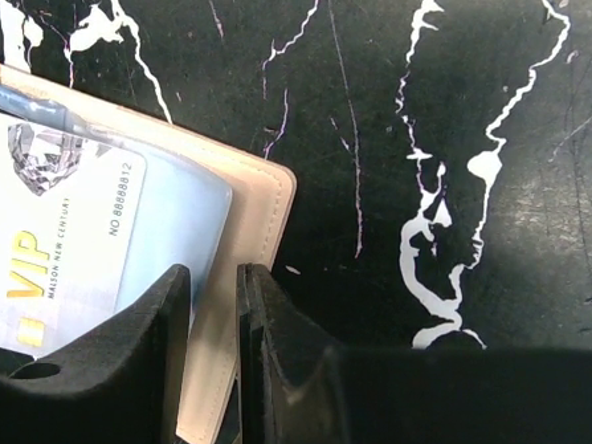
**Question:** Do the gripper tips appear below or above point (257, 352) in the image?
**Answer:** above

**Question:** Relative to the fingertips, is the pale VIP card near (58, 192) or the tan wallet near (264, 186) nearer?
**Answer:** the tan wallet

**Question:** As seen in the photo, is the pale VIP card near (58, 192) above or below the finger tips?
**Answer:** above

